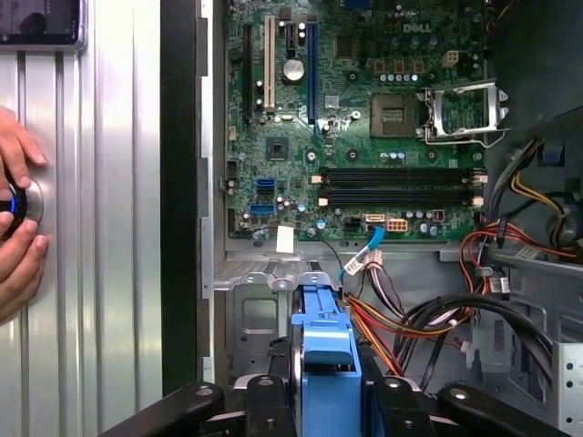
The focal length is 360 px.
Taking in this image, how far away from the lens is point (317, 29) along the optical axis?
33.9 cm

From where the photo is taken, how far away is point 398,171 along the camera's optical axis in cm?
33.8

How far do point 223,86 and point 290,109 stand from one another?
0.066 meters

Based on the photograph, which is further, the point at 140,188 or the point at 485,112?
the point at 140,188

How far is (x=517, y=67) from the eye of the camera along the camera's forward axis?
11.83 inches

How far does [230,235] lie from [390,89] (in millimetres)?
206

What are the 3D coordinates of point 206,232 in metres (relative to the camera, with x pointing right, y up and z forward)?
(-0.046, -0.005, 0.196)

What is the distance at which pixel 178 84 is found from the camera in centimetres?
18.8

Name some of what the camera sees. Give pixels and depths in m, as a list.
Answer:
- blue carrier [323,350]: 0.126 m

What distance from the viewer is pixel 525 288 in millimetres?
279

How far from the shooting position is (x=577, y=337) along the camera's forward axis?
227 mm

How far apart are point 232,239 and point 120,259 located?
0.122 meters

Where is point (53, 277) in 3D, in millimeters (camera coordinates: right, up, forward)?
(-246, -56, 369)

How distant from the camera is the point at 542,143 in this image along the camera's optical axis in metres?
0.339

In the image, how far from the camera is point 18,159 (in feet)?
1.097

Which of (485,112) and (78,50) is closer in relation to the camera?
(485,112)

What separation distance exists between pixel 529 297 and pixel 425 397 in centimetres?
21.8

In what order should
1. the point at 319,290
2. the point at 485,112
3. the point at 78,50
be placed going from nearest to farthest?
the point at 319,290, the point at 485,112, the point at 78,50
